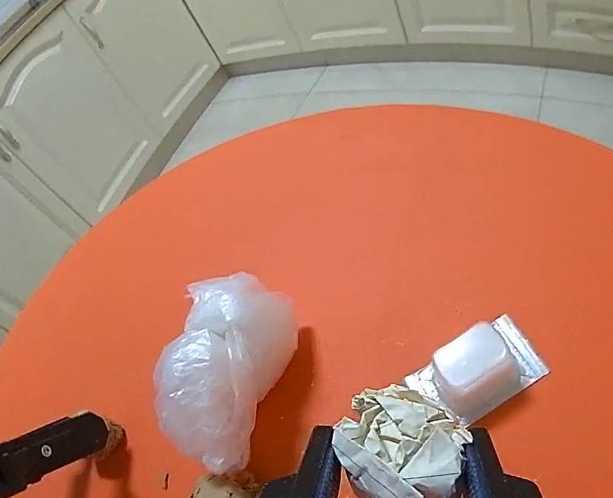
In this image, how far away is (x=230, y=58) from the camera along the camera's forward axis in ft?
6.029

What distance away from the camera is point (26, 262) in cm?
126.4

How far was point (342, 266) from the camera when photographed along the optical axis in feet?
0.722

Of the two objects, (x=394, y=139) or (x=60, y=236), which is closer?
(x=394, y=139)

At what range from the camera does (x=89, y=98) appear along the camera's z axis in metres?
1.399

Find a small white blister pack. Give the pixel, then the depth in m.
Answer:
(477,368), 0.147 m

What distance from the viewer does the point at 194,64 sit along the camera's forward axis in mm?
1759

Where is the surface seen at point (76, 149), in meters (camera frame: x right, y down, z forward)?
(-0.764, -0.348, 1.392)

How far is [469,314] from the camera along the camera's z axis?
0.589 ft

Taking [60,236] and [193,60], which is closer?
[60,236]

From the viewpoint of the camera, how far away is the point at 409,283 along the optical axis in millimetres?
200

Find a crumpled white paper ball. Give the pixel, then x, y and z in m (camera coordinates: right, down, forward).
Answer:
(405,455), at (0.023, 0.050, 0.103)

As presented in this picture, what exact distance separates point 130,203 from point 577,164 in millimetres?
296

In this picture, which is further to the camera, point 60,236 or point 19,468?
point 60,236

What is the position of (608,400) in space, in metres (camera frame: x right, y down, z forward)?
(0.108, 0.052, 0.137)

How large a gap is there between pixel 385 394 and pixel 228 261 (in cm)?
15.3

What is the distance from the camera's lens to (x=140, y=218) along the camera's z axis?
1.041ft

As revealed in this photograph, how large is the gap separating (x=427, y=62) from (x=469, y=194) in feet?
4.707

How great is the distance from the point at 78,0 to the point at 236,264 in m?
1.532
